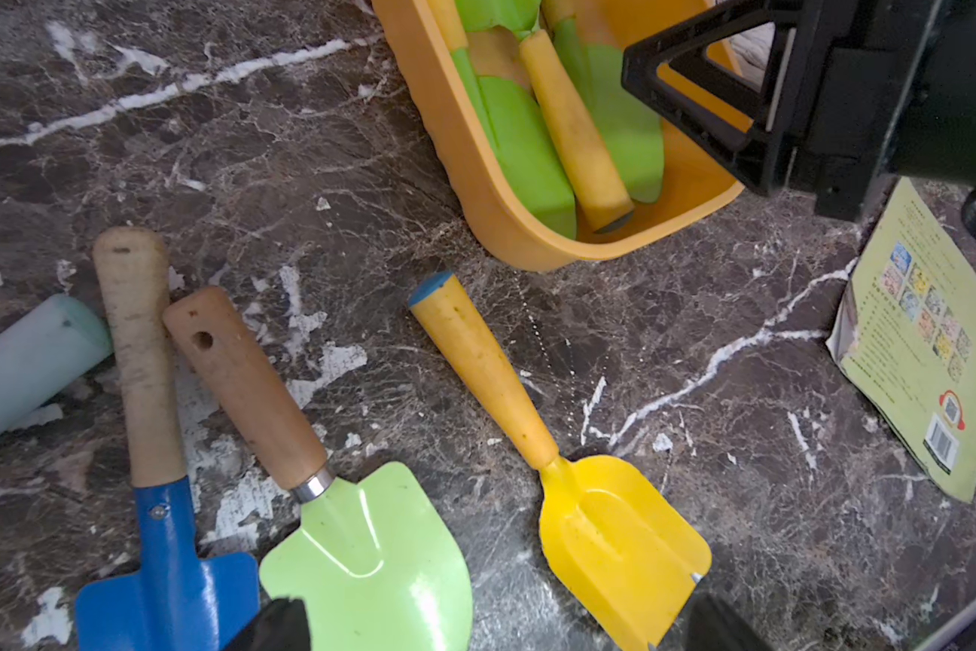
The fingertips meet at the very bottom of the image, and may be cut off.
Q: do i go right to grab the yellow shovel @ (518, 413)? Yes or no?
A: Yes
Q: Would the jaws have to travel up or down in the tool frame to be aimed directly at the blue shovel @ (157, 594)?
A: Down
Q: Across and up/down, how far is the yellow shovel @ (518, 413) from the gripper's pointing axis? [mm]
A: Right by 11 millimeters, down by 54 millimeters
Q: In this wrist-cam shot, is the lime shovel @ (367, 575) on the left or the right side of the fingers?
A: Left
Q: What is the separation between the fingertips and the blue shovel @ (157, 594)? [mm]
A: 165 millimeters
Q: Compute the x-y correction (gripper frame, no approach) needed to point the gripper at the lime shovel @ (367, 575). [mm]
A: Left by 57 millimeters, down by 101 millimeters
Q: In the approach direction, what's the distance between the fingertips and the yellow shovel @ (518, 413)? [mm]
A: 142 millimeters
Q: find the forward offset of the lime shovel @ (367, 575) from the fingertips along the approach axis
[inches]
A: 3.7 inches
